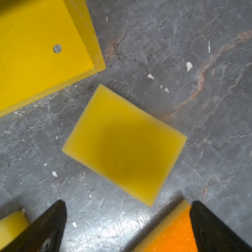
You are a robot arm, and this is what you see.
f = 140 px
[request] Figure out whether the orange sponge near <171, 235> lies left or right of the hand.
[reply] Looks like right.
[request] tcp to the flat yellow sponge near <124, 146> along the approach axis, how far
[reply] About 53 millimetres, forward only.
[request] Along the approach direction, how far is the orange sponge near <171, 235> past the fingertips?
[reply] Looks like 17 millimetres.
